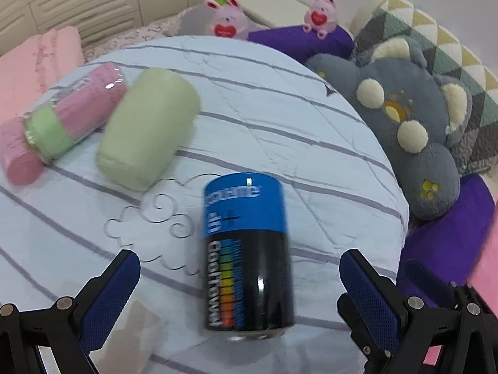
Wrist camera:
<question>How far does the camera sit from the cup (centimetres)? Leave out the unit.</question>
<answer>14.0</answer>
<question>Let's figure out how wide the cup is. I need it in centimetres. Leave out the unit.</question>
<answer>5.7</answer>
